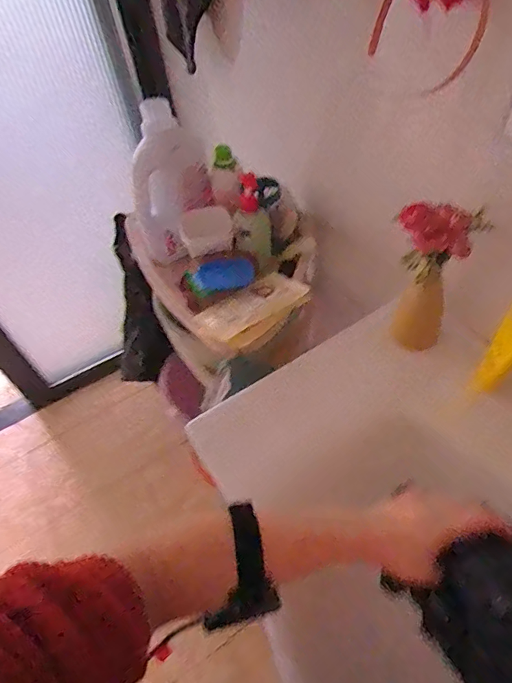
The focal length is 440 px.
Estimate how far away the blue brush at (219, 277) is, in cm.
74.7
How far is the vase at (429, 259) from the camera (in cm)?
58.4
